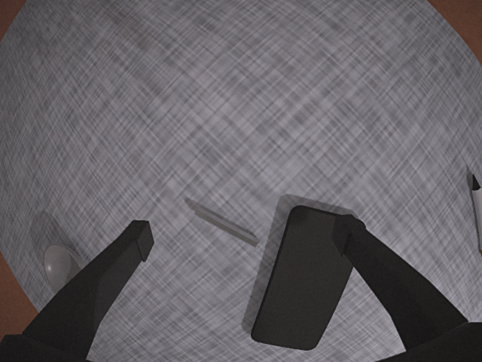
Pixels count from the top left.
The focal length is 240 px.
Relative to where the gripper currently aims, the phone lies 58 millimeters to the right and 101 millimeters down.
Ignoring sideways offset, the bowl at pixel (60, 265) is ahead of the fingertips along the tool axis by 90 millimeters.
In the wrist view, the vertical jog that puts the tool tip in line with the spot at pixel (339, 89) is 69 millimeters up.
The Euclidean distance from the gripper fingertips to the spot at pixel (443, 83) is 270 millimeters.
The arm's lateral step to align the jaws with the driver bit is 13 millimeters to the left.
